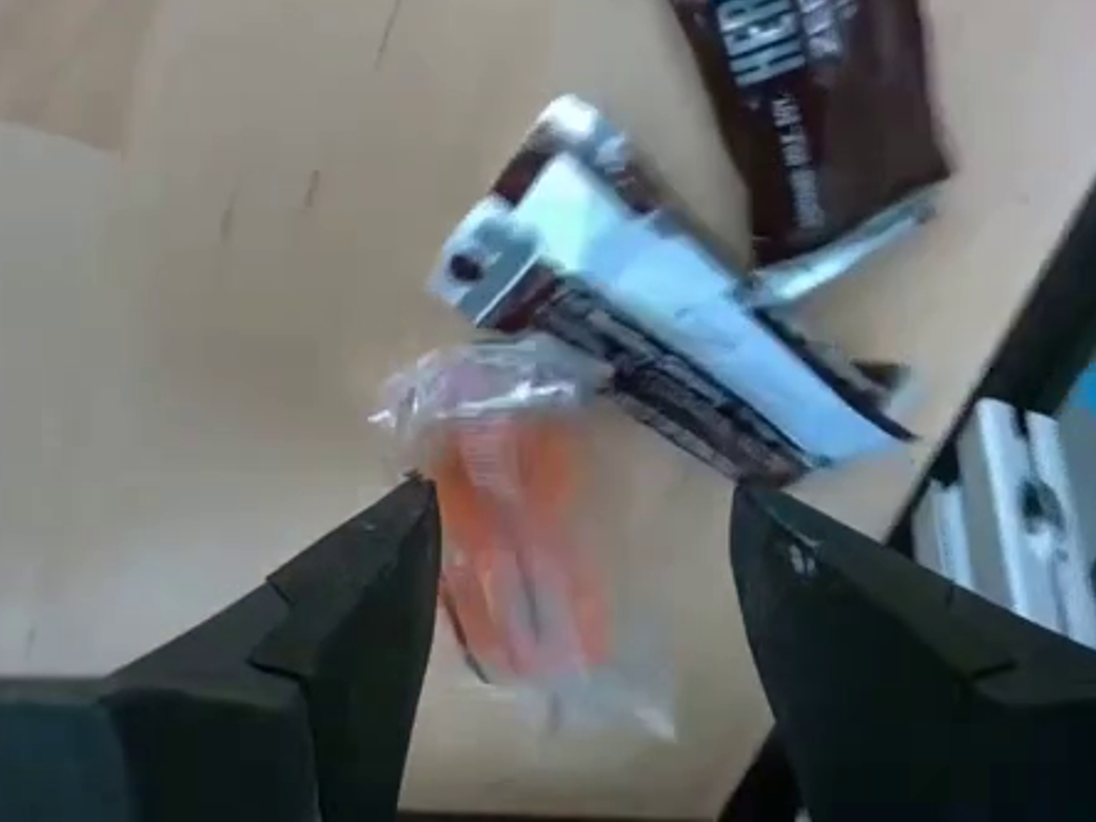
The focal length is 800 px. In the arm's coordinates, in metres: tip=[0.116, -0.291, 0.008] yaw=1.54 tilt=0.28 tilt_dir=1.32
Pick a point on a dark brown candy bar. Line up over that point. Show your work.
Dark brown candy bar: at (793, 3)
Going straight down, the gripper lands at: (559, 468)
Offset right in the image ≈ 0.027 m
Offset up in the image ≈ 0.065 m
Image right, in the arm's axes = (cos(yaw), sin(yaw)) = (cos(1.54), sin(1.54)) = (0.031, 1.000)
Image up, in the arm's axes = (-sin(yaw), cos(yaw)) = (-1.000, 0.031)
Move = offset right · image right + offset up · image up = 0.027 · (0.031, 1.000) + 0.065 · (-1.000, 0.031) = (-0.064, 0.029) m
New position = tip + move = (0.116, -0.291) + (-0.064, 0.029) = (0.052, -0.262) m
Length of the move = √((-0.064)² + 0.029²) = 0.070 m
Lined up before the move (within 0.02 m)? 0.070 ≥ 0.02, so no
